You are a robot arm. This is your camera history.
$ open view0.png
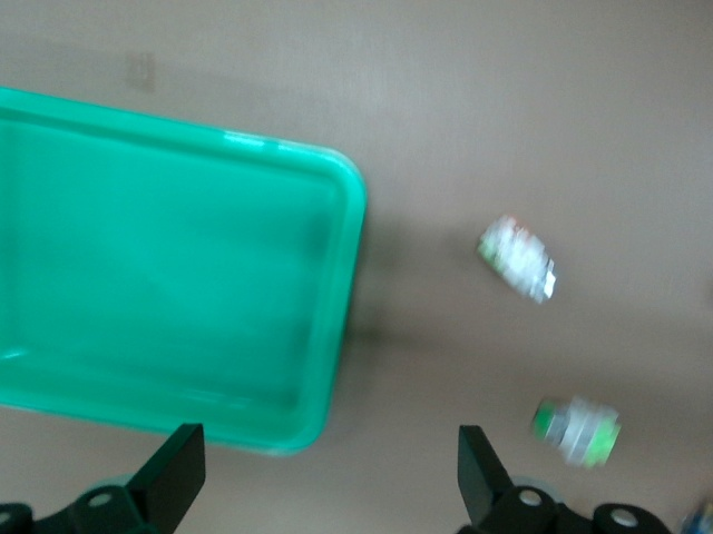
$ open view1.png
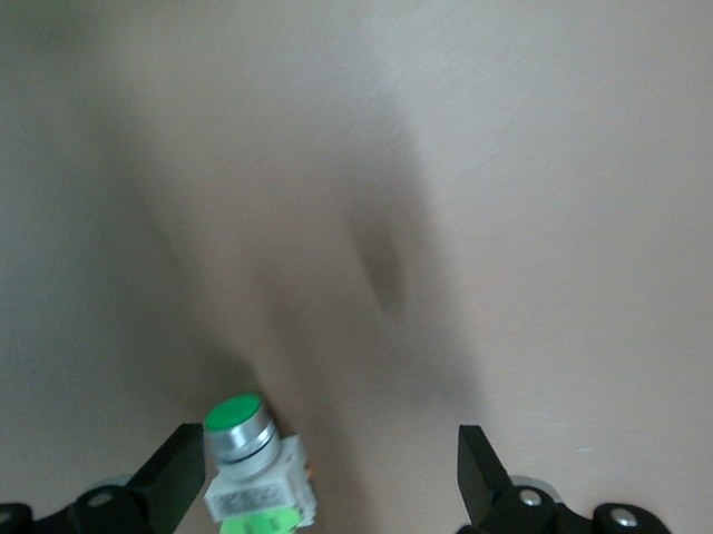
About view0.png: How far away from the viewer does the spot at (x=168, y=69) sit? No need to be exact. Roughly 33 cm
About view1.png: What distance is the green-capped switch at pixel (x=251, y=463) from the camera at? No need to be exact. Roughly 18 cm
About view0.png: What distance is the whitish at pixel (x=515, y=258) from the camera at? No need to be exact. Roughly 36 cm
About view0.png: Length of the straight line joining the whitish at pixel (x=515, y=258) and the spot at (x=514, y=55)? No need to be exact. Roughly 16 cm
